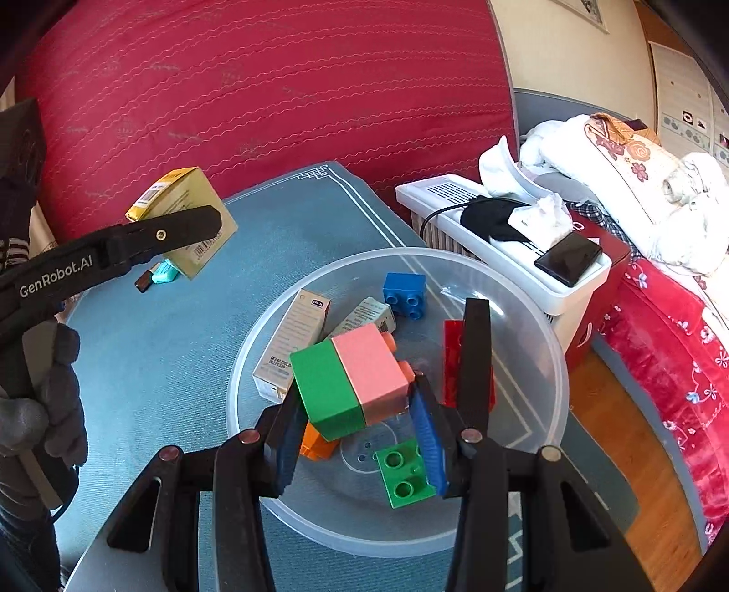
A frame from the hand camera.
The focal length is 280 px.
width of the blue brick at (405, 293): 1.3 in.
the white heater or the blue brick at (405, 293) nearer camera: The blue brick.
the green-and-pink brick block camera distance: 3.9 in.
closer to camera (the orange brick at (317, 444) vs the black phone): The orange brick.
